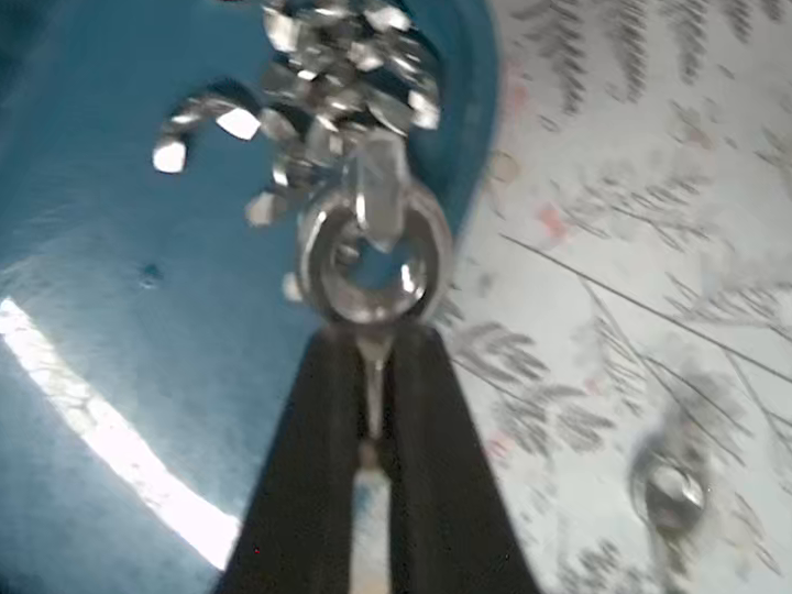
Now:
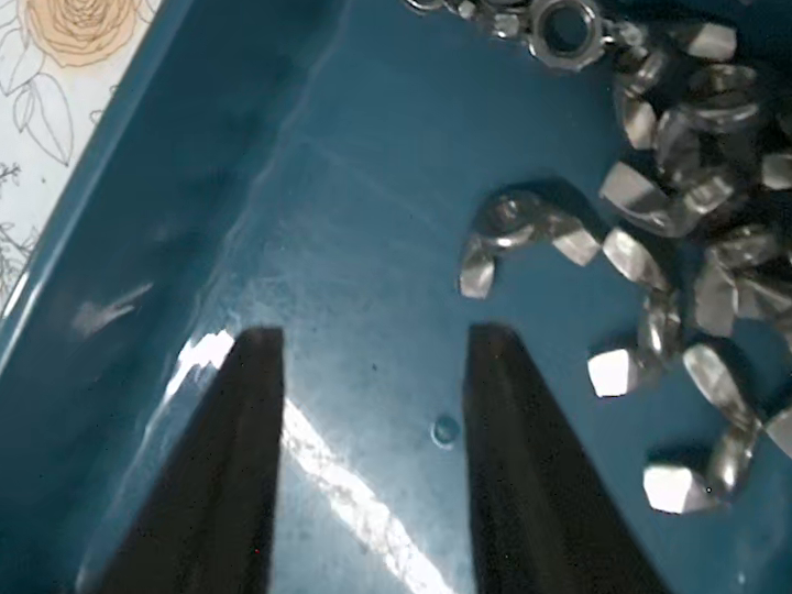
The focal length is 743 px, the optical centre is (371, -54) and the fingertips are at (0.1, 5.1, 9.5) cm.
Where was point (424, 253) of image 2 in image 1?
[134, 146]
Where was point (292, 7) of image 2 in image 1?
out of view
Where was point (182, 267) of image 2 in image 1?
out of view
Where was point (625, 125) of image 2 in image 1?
[270, 33]
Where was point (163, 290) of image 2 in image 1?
out of view
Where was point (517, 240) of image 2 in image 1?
[187, 118]
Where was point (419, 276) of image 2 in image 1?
[130, 163]
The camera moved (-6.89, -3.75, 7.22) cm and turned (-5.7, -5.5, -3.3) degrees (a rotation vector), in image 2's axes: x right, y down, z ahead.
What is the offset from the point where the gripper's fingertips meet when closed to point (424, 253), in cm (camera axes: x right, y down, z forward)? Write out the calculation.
In image 1: (134, 146)
Lens distortion: small
With the camera's turn undone = (134, 146) rotated by (5.7, 5.5, 3.3) degrees = (206, 53)
Parallax in x = 206 - 424 = -218 px
Pixels from centre = 206 - 371 = -165 px
Depth = (focal length * move right - pixels from centre * move ahead) / parallax = (743 * (-6.89) - (-165) * 7.22) / (-218) = (-5119.27 - (-1191.3)) / (-218) = -3927.97 / (-218) = 18.0 cm
Right of the camera ~ 1.3 cm
Down from the camera ~ 6.9 cm
From the fingertips = (right, down, depth) - fingertips = (1.3, 6.9, 18.0) - (0.1, 5.1, 9.5) = (1.2, 1.8, 8.5) cm
Between the fingers? no
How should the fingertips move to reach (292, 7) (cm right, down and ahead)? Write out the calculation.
In image 1: out of view, so can't triangulate
Estimated depth ~ 17.3 cm
Right of the camera = (x - centre x) * depth / focal length = (292 - 371) * 17.3 / 743 = -1.8 cm
Down from the camera = (y - centre y) * depth / focal length = (7 - (-54)) * 17.3 / 743 = 1.4 cm
From the fingertips = (right, down, depth) - fingertips = (-1.8, 1.4, 17.3) - (0.1, 5.1, 9.5) = (-1.9, -3.7, 7.8) cm
Between the fingers? no
